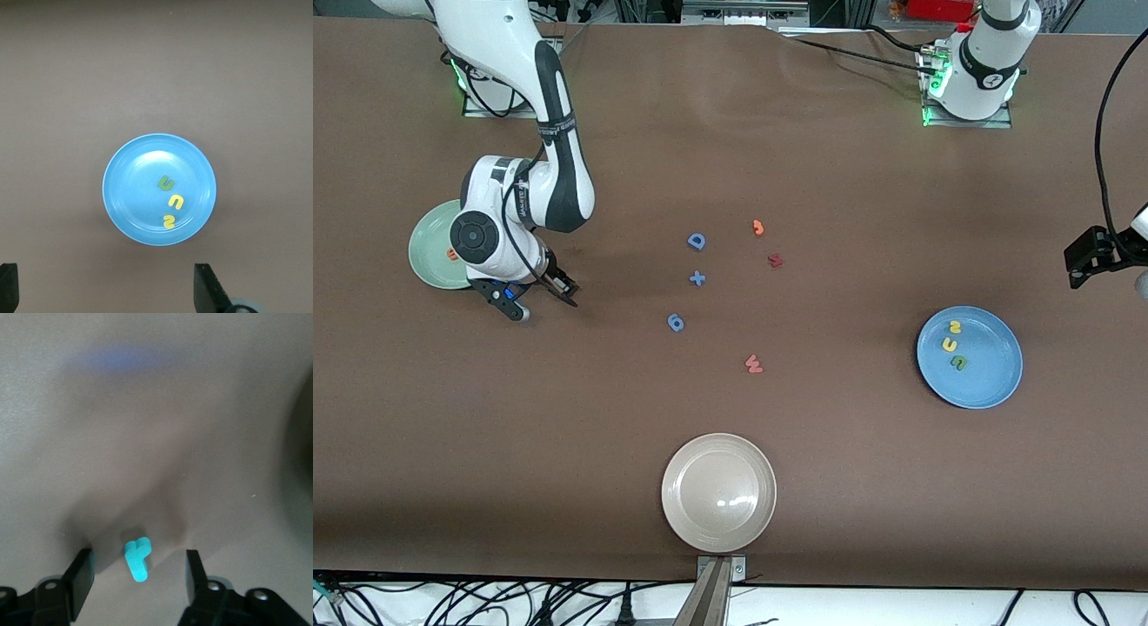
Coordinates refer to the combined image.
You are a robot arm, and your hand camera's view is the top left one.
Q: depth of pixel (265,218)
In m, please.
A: The camera is 0.555 metres from pixel (265,218).
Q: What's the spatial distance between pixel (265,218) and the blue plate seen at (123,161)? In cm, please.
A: Somewhere around 27.4 centimetres.
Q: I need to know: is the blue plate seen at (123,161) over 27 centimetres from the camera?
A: yes
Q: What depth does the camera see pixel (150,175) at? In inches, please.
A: Its depth is about 21.4 inches.
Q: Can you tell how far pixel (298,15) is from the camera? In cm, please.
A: I'd estimate 55.3 centimetres.
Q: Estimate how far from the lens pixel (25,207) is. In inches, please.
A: 21.5 inches.
